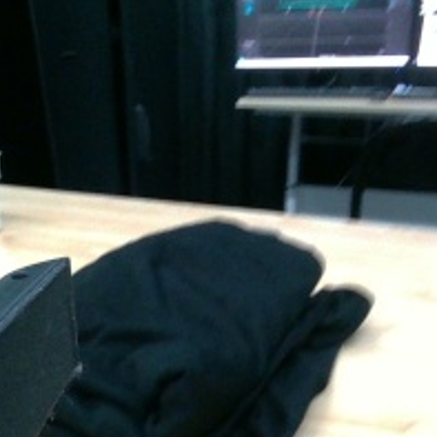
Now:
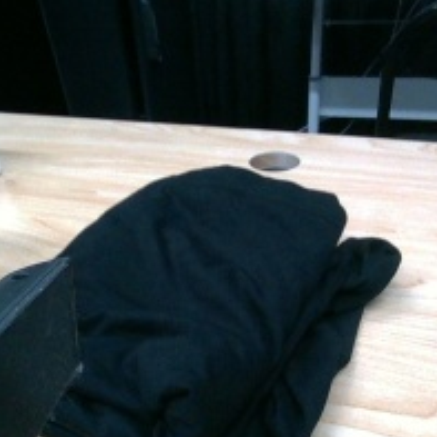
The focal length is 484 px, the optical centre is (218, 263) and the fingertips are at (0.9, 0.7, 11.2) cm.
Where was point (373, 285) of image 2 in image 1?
[348, 322]
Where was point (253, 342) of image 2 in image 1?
[242, 348]
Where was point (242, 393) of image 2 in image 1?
[230, 392]
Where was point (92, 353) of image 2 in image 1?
[90, 356]
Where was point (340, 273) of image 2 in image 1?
[318, 312]
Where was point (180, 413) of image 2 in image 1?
[175, 394]
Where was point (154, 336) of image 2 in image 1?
[150, 342]
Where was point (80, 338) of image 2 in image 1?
[80, 342]
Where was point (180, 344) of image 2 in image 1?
[175, 346]
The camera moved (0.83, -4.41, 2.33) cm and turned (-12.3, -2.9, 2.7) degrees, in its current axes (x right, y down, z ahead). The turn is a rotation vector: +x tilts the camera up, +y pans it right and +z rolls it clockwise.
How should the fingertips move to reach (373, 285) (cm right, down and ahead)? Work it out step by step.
Same point in image 1: (348, 322)
Lens distortion: small
Without the rotation = (348, 322) rotated by (12.3, 2.9, -2.7) degrees = (375, 211)
Shift in y = 211 - 285 = -74 px
Pixels from centre = 211 - 263 = -52 px
Depth = (focal length · move down - pixels from centre · move ahead) / shift = (484 · (-4.41) - (-52) · 2.33) / (-74) = (-2134.44 - (-121.16)) / (-74) = -2013.28 / (-74) = 27.2 cm
Right of the camera = (x - centre x) · depth / focal length = (373 - 218) · 27.2 / 484 = 8.7 cm
Down from the camera = (y - centre y) · depth / focal length = (285 - 263) · 27.2 / 484 = 1.2 cm
From the fingertips = (right, down, depth) - fingertips = (8.7, 1.2, 27.2) - (0.9, 0.7, 11.2) = (7.8, 0.5, 16.0) cm
If I closed now, would that point be between the fingertips? no
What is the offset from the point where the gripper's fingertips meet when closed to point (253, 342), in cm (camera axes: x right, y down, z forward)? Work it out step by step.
Same point in image 1: (242, 348)
Lens distortion: small
Without the rotation = (242, 348) rotated by (12.3, 2.9, -2.7) degrees = (268, 242)
Shift in y = 242 - 342 = -100 px
Pixels from centre = 242 - 263 = -21 px
Depth = (focal length · move down - pixels from centre · move ahead) / shift = (484 · (-4.41) - (-21) · 2.33) / (-100) = (-2134.44 - (-48.93)) / (-100) = -2085.51 / (-100) = 20.9 cm
Right of the camera = (x - centre x) · depth / focal length = (253 - 218) · 20.9 / 484 = 1.5 cm
Down from the camera = (y - centre y) · depth / focal length = (342 - 263) · 20.9 / 484 = 3.4 cm
From the fingertips = (right, down, depth) - fingertips = (1.5, 3.4, 20.9) - (0.9, 0.7, 11.2) = (0.6, 2.7, 9.7) cm
If I closed now, would that point be between the fingertips? no
